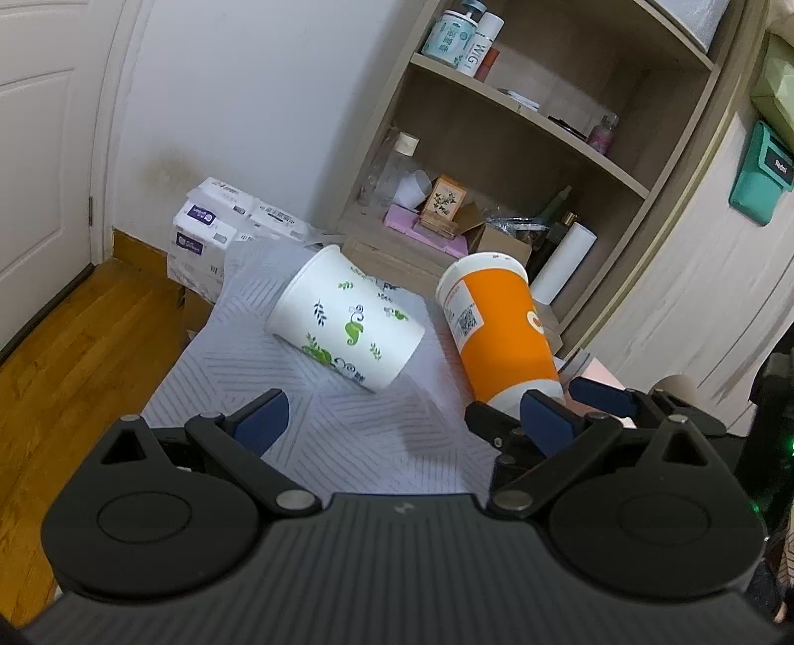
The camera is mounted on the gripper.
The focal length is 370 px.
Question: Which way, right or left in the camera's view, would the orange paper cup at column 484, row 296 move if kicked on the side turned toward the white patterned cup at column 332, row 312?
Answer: Right

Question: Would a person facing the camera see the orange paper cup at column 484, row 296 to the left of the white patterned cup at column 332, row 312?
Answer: Yes

